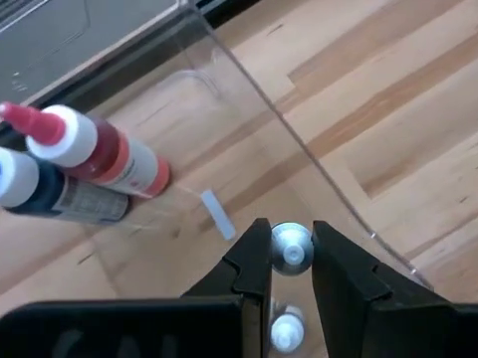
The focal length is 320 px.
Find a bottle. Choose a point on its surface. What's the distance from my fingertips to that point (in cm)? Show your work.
Where the fingertips would meet: at (299, 237), depth ~ 11.0 cm
Bottle: at (102, 157), depth ~ 17.5 cm
Forward = object depth - fingertip depth = 17.5 - 11.0 = 6.5 cm
Right of the fingertips ~ -10.2 cm
Down from the fingertips ~ -3.2 cm
Straight-line distance = sqrt(forward**2 + right**2 + down**2) = sqrt(6.5**2 + (-10.2)**2 + (-3.2)**2) = 12.5 cm
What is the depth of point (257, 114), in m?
0.252
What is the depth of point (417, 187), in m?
0.224
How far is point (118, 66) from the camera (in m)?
0.276
